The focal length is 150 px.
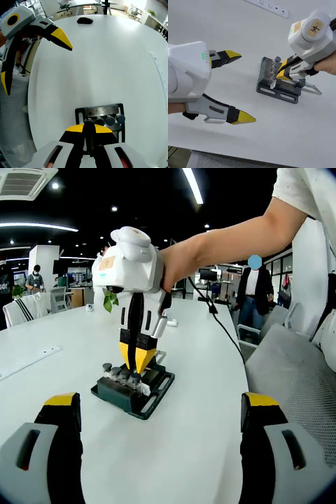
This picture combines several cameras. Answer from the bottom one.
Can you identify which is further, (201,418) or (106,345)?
(106,345)

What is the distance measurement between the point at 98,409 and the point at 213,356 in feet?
1.256

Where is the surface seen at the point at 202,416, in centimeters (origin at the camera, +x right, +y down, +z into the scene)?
(7.3, 16.1, 25.5)

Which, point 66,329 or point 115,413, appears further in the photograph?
point 66,329

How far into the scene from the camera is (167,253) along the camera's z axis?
0.185 meters

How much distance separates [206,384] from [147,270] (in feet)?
1.008

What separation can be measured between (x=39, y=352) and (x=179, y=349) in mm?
510

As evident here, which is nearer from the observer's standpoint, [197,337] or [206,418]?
[206,418]

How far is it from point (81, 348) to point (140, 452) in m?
0.397

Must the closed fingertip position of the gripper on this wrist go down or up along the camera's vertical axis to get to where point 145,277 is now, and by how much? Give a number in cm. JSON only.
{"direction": "up", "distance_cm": 11.6}

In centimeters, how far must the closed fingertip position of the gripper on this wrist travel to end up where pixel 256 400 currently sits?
8.2

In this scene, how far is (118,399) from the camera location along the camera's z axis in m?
0.218

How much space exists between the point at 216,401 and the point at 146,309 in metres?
0.255

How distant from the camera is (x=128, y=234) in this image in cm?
11.4

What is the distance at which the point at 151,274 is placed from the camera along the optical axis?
15.3 cm

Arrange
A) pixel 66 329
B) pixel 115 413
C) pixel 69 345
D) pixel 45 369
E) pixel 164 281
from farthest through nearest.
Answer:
pixel 66 329
pixel 69 345
pixel 45 369
pixel 115 413
pixel 164 281

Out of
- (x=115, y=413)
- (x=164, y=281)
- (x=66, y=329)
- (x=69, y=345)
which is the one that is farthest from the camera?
(x=66, y=329)

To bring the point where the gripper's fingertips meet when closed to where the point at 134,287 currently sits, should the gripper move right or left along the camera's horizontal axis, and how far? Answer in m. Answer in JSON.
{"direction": "left", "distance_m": 0.027}

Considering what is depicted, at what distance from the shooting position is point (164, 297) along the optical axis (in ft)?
0.618

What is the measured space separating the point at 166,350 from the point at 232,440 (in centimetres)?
35.8

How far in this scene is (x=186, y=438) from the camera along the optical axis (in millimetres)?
205

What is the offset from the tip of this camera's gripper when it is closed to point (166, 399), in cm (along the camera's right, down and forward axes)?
(0.9, 8.6, 18.0)

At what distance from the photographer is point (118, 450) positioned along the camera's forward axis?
0.546ft

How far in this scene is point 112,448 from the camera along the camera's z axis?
6.59 inches

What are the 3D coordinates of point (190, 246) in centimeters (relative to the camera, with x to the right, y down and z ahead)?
(3.5, -12.5, 17.7)

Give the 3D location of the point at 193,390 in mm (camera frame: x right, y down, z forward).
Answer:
(63, 129, 330)

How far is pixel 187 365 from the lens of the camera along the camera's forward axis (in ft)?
1.395
